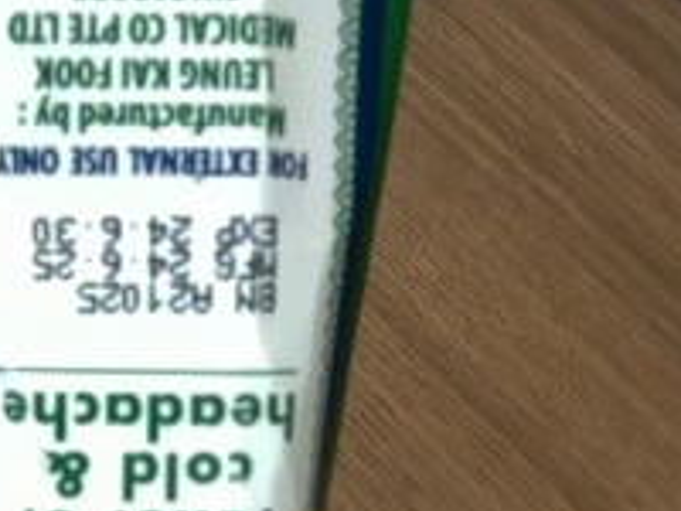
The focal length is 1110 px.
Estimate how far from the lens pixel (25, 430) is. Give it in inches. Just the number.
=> 2
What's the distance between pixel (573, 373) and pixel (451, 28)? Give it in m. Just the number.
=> 0.10
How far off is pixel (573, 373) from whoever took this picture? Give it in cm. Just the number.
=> 30
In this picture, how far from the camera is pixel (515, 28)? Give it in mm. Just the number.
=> 328
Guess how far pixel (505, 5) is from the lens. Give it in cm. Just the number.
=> 33
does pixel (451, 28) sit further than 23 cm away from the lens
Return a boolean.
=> true
